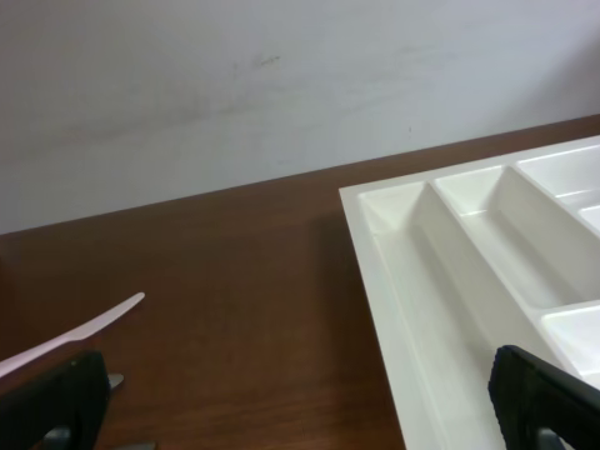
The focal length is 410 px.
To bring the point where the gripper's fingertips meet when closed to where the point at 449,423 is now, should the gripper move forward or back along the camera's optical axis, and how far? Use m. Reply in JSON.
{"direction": "forward", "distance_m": 0.149}

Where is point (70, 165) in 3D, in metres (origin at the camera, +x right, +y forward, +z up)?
(-0.347, 0.614, 0.090)

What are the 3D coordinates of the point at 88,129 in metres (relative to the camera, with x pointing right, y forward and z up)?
(-0.307, 0.588, 0.139)

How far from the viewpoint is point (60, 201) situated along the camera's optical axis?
643 millimetres

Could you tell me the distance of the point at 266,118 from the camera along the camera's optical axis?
0.58m

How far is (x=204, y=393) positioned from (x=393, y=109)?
447mm

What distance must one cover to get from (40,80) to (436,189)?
54.3 cm

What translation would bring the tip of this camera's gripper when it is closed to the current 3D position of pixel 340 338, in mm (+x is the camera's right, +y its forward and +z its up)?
(32, 227, -56)

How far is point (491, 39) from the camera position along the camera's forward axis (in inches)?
20.92

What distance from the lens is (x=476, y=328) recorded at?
29.9 centimetres

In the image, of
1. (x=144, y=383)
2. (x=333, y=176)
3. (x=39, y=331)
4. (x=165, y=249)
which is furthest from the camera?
(x=333, y=176)

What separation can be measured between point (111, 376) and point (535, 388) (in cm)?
34.3

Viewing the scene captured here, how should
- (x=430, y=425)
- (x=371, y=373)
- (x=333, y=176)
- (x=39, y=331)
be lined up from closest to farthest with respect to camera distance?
(x=430, y=425) → (x=371, y=373) → (x=39, y=331) → (x=333, y=176)

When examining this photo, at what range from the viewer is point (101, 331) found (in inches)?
15.48

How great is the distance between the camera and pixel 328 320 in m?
0.34

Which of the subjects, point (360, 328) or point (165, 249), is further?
point (165, 249)

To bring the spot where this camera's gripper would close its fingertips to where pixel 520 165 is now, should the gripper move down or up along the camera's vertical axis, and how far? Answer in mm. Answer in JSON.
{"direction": "up", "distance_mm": 94}

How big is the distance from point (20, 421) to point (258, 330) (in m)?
0.29

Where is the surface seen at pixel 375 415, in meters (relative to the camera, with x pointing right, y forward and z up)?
(0.049, 0.259, -0.123)

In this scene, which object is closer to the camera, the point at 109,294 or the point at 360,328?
the point at 360,328

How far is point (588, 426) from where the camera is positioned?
6.4 centimetres

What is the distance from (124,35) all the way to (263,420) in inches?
19.83

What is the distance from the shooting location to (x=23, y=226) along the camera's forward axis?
2.180ft

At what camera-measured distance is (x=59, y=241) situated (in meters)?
0.60

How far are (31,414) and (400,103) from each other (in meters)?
0.57

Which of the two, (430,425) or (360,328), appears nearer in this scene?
(430,425)

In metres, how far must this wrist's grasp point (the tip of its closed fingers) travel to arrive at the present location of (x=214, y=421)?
0.22
